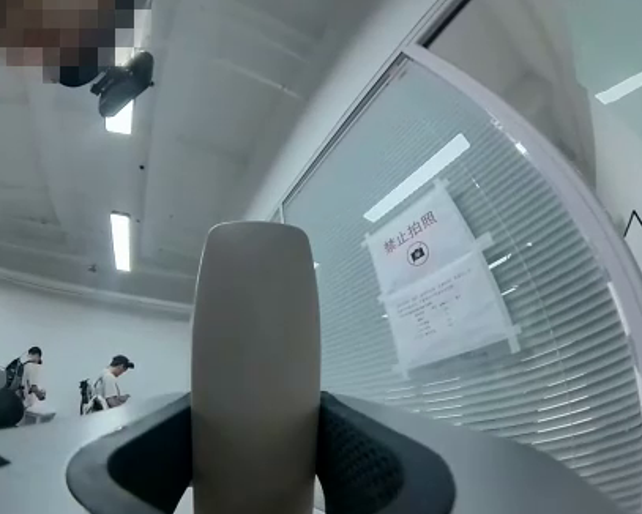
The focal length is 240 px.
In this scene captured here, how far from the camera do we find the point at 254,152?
7.969 feet

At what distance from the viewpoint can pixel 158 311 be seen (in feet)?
12.517

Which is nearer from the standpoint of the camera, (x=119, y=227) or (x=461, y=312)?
(x=461, y=312)

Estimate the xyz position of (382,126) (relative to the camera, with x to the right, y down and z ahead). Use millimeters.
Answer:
(271, -540, 968)

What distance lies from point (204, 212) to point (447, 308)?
325.6 cm

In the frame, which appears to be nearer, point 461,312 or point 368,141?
point 461,312

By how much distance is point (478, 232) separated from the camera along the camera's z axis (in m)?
0.598

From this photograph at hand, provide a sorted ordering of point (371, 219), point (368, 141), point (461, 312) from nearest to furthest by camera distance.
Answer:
point (461, 312)
point (371, 219)
point (368, 141)

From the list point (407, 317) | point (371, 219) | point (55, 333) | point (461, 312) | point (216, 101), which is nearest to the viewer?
point (461, 312)

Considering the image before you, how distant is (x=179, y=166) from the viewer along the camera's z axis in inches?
93.83

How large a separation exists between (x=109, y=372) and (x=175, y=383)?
198.3 cm

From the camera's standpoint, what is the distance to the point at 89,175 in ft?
6.998

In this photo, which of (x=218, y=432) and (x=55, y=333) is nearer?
(x=218, y=432)

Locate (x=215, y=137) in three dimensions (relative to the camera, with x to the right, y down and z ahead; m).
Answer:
(-1.050, -1.289, 2.232)

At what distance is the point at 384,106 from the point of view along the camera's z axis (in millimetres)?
979

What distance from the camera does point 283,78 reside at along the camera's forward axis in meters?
1.866

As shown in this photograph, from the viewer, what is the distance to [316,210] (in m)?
1.242

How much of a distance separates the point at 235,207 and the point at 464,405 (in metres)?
2.652

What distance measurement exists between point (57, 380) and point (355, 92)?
5.261m

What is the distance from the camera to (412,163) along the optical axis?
0.815 metres

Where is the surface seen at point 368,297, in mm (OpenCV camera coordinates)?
(168, 139, 845)

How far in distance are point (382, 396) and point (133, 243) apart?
4435 millimetres

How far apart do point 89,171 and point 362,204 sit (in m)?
3.370
